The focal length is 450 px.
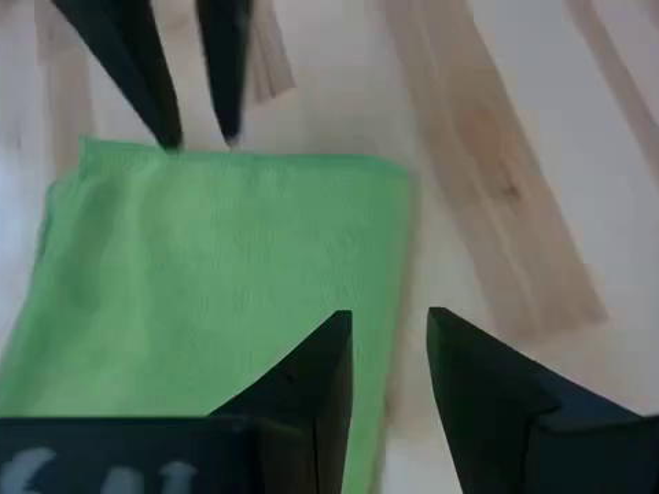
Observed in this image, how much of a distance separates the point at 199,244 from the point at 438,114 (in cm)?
13.8

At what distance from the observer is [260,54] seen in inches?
9.83

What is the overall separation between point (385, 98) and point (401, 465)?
166mm

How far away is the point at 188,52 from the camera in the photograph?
0.27m

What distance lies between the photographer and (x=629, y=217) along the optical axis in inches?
6.56

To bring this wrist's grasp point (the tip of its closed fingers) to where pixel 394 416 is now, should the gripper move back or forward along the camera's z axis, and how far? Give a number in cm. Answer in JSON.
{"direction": "forward", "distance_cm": 7.5}

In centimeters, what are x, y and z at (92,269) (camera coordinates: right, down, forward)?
(-14.0, 1.3, 26.7)

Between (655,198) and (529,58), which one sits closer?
(655,198)

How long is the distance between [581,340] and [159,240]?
0.21 m

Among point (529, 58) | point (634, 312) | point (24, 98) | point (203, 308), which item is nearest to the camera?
point (634, 312)

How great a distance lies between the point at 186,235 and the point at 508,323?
0.17 m

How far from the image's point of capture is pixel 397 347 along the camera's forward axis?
189 mm

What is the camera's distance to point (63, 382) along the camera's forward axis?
10.09 inches

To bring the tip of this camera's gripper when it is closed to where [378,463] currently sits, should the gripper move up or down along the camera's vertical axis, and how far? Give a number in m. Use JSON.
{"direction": "down", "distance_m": 0.070}

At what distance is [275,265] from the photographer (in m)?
0.22

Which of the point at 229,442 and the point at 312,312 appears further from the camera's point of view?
the point at 312,312

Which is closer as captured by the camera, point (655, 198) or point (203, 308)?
point (655, 198)

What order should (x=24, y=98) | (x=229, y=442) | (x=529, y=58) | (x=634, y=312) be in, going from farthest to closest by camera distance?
(x=24, y=98) > (x=529, y=58) > (x=634, y=312) > (x=229, y=442)

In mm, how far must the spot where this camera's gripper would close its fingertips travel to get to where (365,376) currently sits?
89

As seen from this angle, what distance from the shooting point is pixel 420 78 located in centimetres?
21.0

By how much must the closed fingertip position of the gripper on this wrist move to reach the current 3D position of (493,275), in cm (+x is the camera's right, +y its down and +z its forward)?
(5.4, -0.9, 7.2)

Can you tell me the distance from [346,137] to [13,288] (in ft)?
0.78

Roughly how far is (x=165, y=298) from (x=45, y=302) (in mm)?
92

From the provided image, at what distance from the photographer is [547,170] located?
0.596ft

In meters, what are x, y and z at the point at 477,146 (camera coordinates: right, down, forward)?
(0.065, -0.045, 0.194)

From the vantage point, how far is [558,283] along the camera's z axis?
171mm

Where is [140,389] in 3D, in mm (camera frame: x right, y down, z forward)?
(-99, 75, 235)
